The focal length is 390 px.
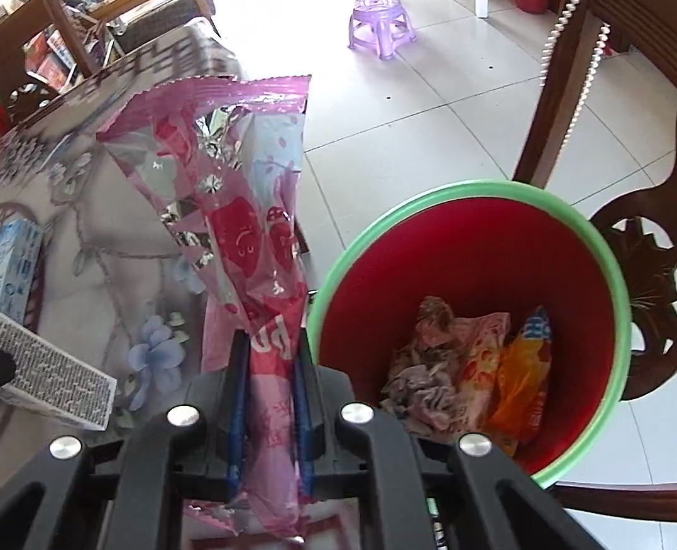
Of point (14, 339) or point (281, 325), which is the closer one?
point (281, 325)

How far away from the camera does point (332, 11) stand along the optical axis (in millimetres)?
1821

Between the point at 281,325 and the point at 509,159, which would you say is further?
the point at 509,159

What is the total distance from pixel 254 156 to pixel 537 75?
173.1 cm

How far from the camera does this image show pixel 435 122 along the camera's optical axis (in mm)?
1301

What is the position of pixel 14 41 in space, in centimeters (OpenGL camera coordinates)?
(-66.0, 49.0, -48.1)

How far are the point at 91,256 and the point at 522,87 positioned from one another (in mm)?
1598

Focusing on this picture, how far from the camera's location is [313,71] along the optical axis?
1.559 metres

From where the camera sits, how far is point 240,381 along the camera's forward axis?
88 millimetres

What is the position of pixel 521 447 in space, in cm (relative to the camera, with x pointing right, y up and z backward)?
(18.9, -17.3, -33.0)

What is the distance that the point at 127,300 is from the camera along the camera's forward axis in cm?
28.9

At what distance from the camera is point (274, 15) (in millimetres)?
1909

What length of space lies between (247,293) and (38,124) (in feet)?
2.246

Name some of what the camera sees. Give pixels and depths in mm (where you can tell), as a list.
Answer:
- orange packet (521, 383): 329 mm
- pink foil wrapper (248, 220): 98 mm
- wooden chair (662, 56)

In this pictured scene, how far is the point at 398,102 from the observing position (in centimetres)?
137.6

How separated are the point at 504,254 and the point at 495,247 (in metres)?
0.011

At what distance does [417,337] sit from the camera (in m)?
0.403

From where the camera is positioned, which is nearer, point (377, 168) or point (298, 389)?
point (298, 389)
